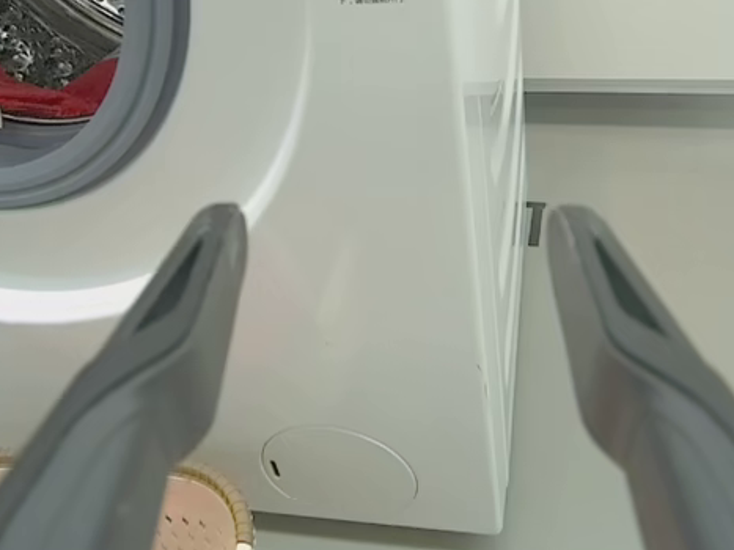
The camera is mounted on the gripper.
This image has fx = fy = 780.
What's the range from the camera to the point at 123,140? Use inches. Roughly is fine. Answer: about 16 in
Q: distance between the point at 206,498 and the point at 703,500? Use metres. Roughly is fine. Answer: about 0.43 m
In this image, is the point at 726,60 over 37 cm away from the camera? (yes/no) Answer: yes
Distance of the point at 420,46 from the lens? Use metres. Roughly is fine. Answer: about 0.32 m
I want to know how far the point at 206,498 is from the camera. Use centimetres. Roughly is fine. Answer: about 47 cm
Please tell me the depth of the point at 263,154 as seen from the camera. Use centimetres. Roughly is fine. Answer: about 39 cm
